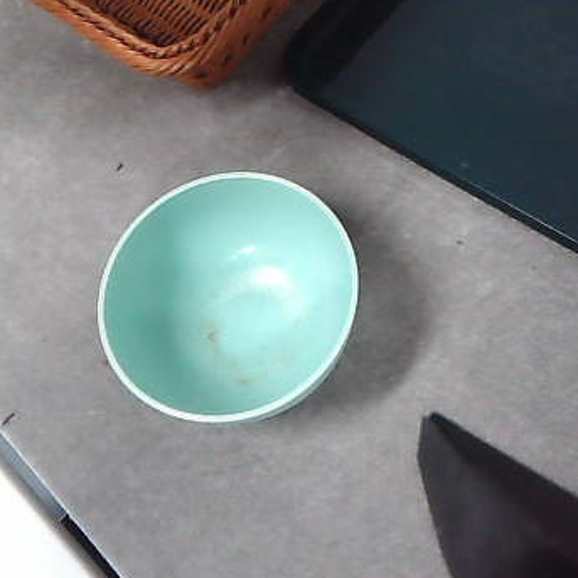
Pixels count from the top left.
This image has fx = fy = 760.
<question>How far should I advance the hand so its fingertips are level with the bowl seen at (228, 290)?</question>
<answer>25.8 cm</answer>
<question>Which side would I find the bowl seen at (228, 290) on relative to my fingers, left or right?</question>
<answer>Right</answer>
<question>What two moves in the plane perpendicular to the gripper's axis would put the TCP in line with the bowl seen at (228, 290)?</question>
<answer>Right by 2.1 cm, down by 8.6 cm</answer>
